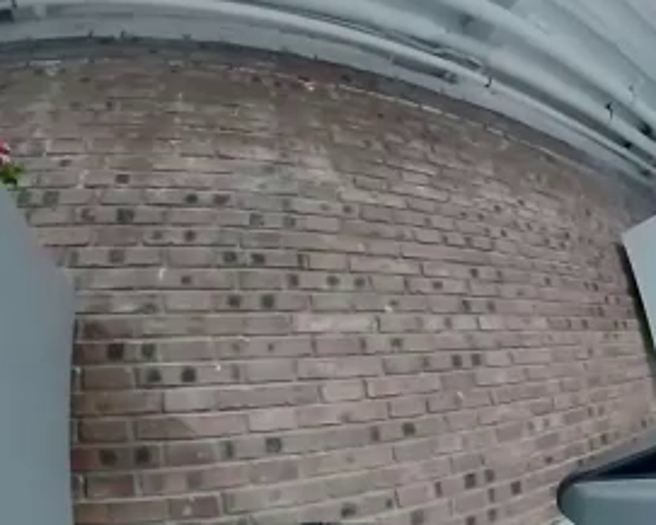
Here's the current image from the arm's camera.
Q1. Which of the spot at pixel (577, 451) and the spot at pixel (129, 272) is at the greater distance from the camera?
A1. the spot at pixel (577, 451)

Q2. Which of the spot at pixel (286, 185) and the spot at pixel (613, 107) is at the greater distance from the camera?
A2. the spot at pixel (613, 107)

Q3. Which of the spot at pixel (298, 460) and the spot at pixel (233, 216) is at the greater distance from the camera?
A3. the spot at pixel (233, 216)

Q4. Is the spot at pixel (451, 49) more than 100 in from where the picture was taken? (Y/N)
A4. N

